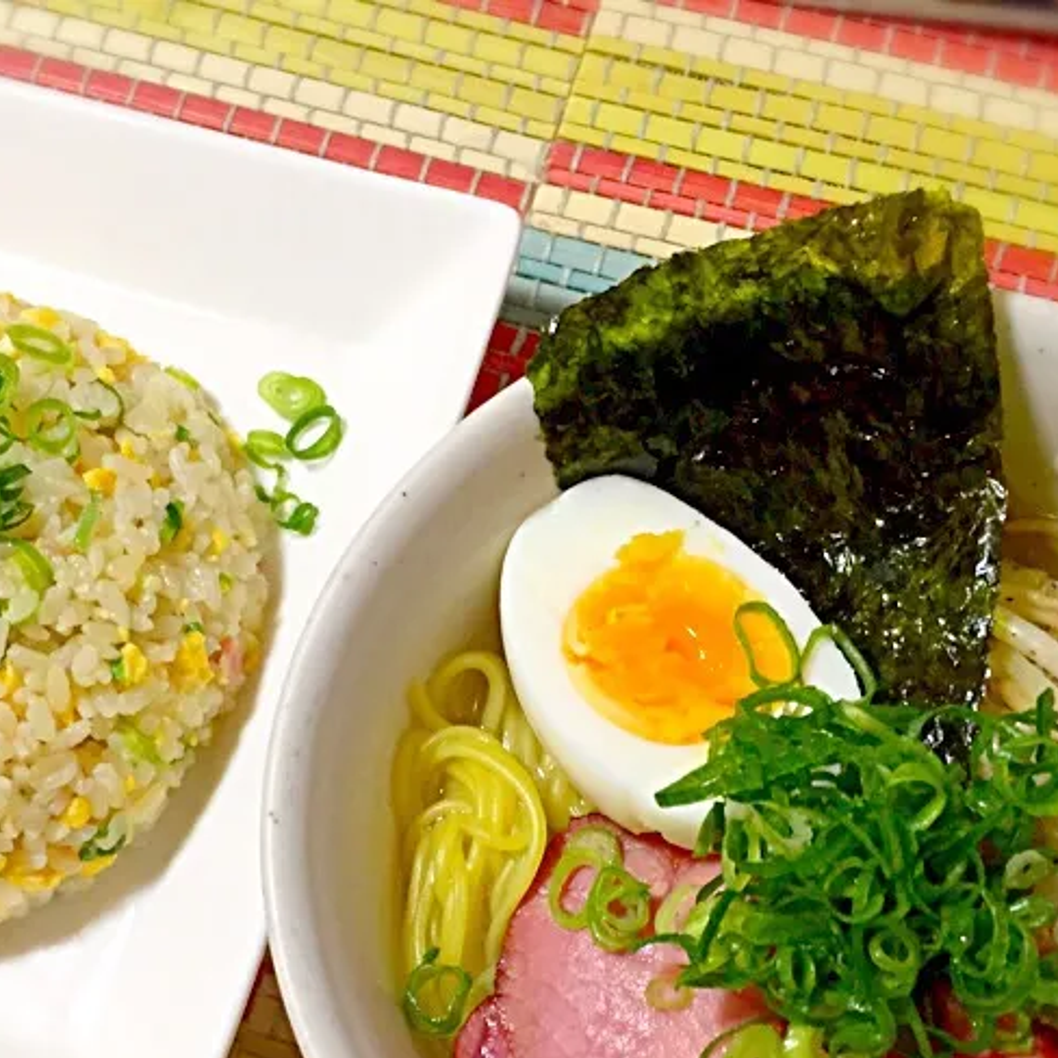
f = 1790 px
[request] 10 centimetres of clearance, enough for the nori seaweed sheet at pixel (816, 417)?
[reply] yes
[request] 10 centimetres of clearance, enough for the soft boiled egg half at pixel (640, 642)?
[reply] yes
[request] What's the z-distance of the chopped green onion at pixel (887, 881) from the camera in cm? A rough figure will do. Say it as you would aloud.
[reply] twenty-three centimetres
